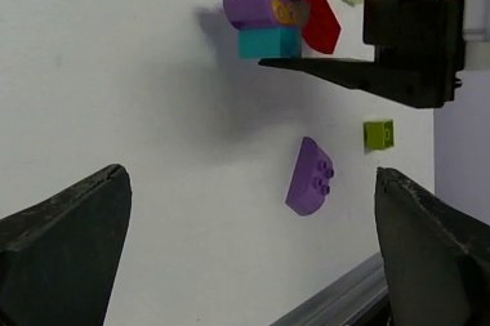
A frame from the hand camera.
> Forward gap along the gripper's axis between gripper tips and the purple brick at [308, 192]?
0.142 metres
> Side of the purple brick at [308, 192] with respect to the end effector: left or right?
right
